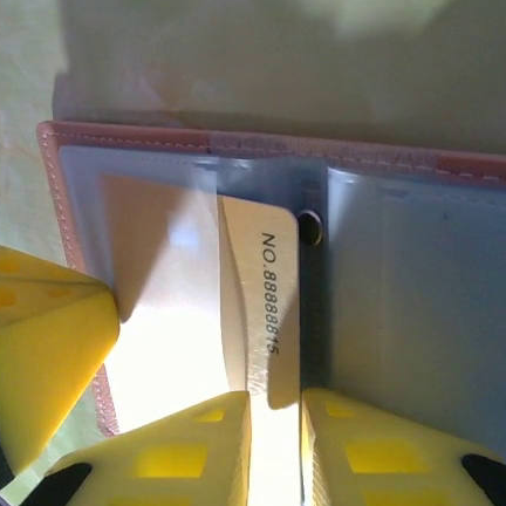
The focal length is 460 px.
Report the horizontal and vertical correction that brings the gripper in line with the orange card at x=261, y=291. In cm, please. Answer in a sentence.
Adjust 0.3cm to the left and 2.4cm up.
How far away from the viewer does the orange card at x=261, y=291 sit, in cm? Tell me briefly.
Maybe 8.9cm.
